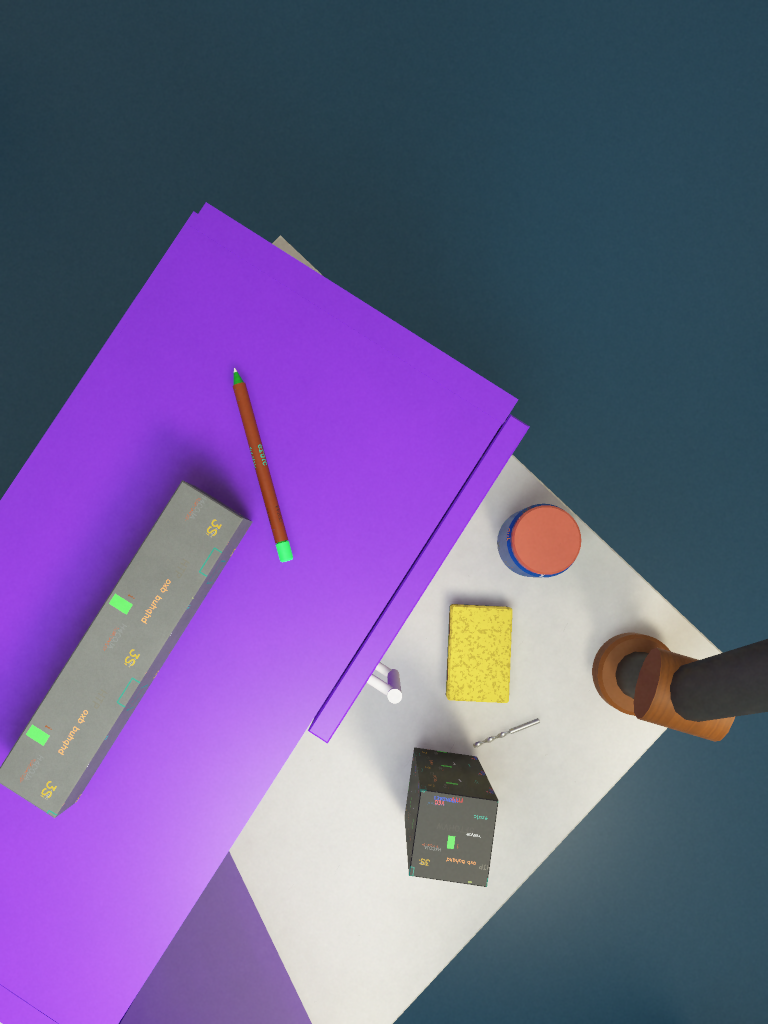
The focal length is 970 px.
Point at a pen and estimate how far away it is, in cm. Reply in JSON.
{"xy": [261, 468], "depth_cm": 57.2}
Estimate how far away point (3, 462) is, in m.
1.944
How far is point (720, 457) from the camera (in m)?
1.941
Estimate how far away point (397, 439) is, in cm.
58.1
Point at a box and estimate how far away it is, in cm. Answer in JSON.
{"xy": [449, 818], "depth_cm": 82.5}
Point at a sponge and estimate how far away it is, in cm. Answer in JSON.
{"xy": [479, 653], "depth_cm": 100.6}
